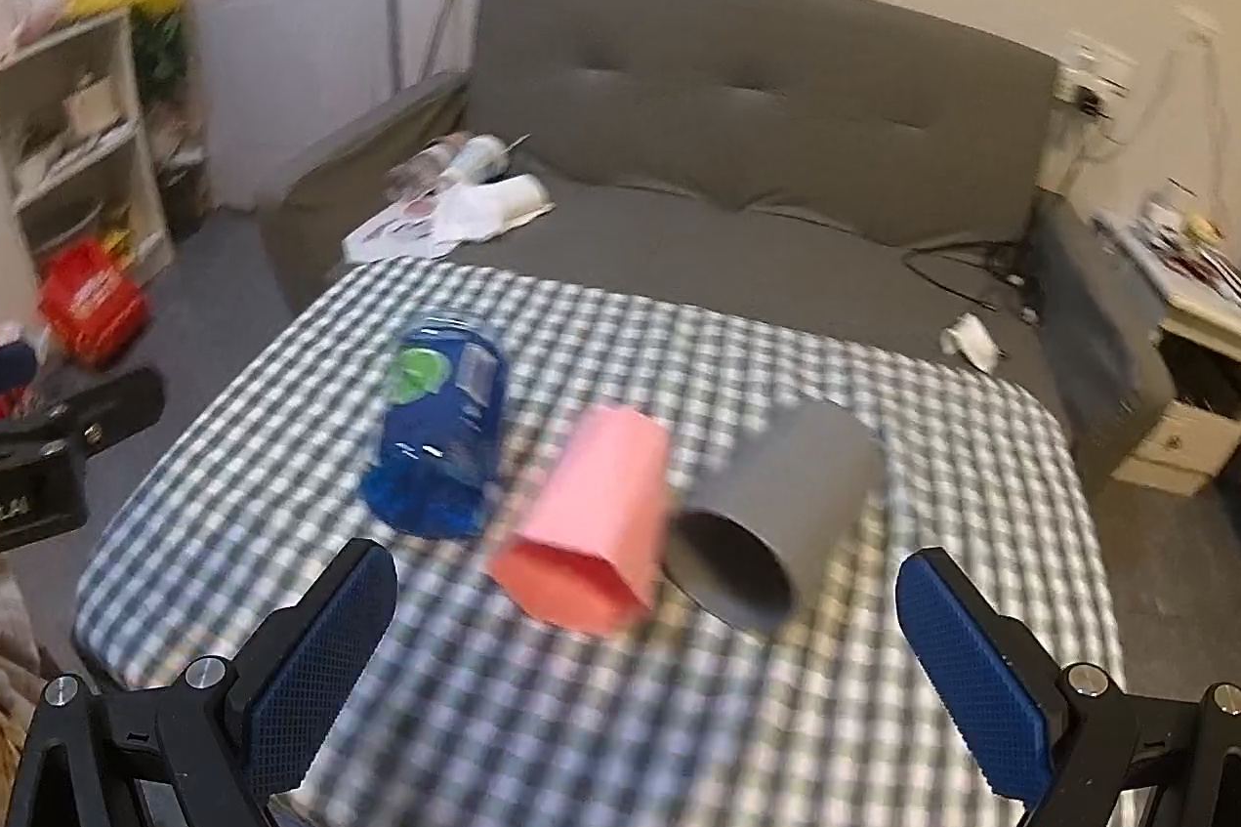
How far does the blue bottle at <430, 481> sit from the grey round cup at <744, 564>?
Approx. 15.0 cm
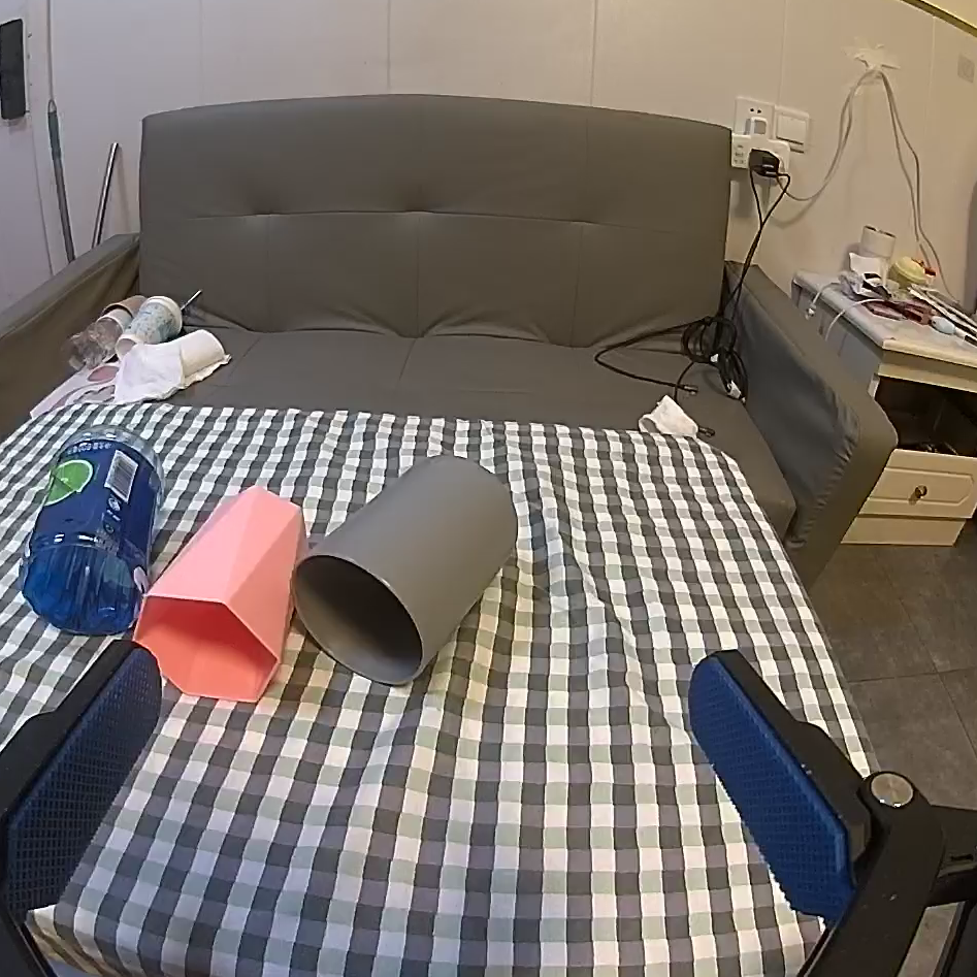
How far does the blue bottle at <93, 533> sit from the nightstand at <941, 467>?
Approx. 140.4 cm
